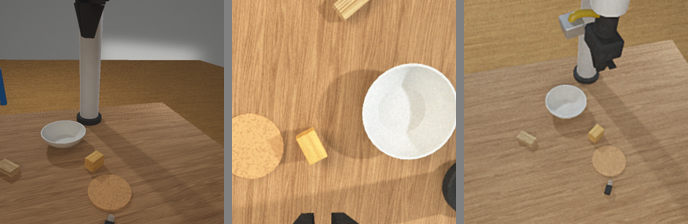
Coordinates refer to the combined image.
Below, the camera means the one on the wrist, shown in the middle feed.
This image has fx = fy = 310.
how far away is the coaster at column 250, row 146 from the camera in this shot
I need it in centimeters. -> 43 cm
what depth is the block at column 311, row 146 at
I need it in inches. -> 16 in
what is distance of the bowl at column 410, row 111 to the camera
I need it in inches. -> 18 in
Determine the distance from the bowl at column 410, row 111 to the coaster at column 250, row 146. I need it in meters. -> 0.23 m
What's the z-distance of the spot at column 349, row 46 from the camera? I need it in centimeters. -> 44 cm
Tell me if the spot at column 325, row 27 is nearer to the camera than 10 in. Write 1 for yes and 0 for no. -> 0
